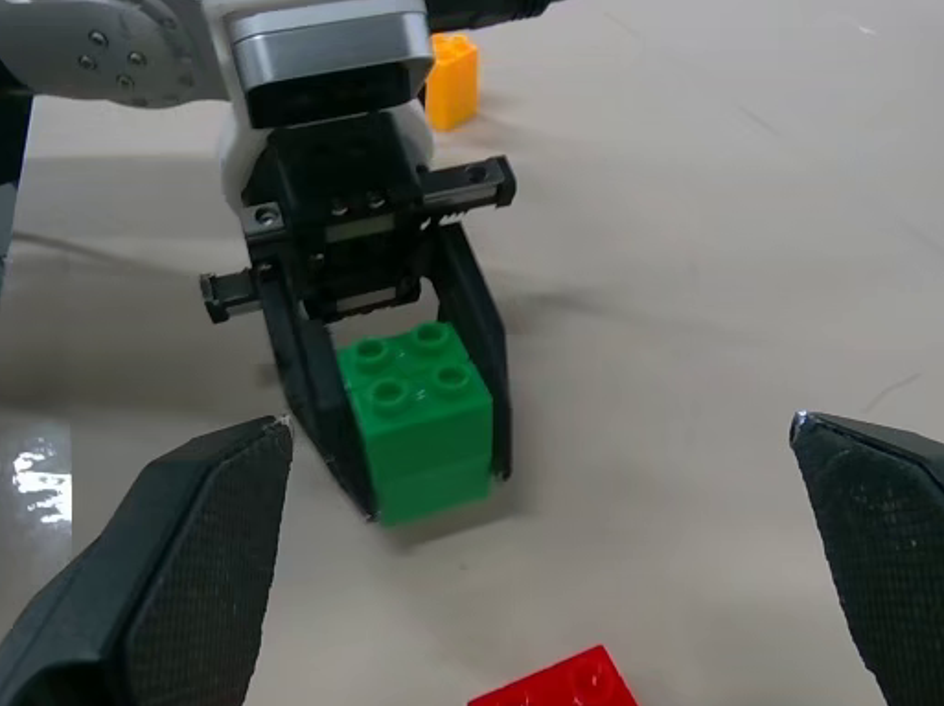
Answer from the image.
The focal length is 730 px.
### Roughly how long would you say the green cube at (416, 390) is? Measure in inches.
~1.9 inches.

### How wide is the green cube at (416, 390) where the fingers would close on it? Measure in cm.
~3.1 centimeters.

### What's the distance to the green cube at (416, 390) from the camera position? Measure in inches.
~7.0 inches.

